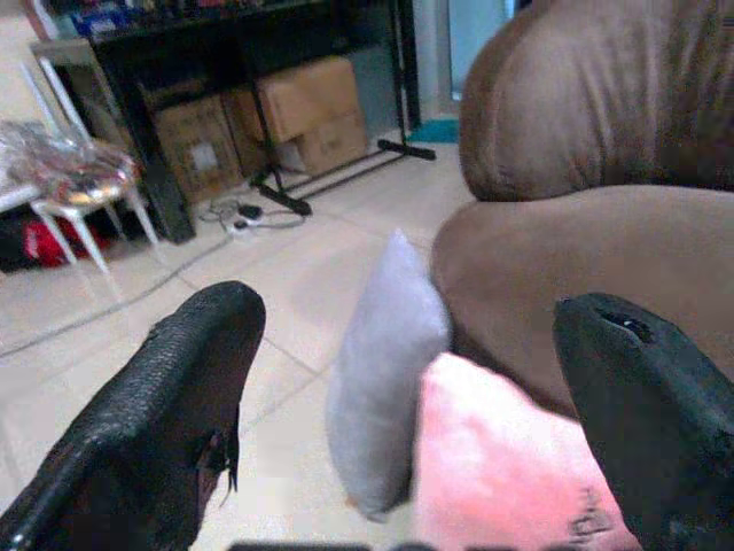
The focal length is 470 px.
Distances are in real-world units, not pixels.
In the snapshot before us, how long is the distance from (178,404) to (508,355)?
0.506 meters

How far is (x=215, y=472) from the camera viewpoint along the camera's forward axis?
0.076 m

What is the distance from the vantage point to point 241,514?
78.9cm

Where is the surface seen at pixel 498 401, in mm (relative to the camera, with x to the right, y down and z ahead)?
(131, 128, 481)

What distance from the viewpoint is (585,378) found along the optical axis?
8.9 cm

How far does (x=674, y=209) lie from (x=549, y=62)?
28.4 centimetres

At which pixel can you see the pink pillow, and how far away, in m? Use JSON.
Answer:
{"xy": [504, 471], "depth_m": 0.440}

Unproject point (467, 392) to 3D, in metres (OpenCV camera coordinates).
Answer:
(0.103, 0.124, 0.502)

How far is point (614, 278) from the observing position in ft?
1.723

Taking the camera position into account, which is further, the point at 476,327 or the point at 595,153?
the point at 595,153

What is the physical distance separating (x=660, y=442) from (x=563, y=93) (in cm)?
76.3

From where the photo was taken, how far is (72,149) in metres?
1.415

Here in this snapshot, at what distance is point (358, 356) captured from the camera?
26.38 inches

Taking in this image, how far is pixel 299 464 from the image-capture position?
85.4cm

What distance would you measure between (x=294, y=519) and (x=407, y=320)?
0.424 m

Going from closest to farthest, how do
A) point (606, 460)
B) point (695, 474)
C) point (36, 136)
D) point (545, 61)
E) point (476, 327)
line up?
point (695, 474), point (606, 460), point (476, 327), point (545, 61), point (36, 136)

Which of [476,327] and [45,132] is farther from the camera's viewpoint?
[45,132]

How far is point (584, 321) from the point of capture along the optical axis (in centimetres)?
8.8
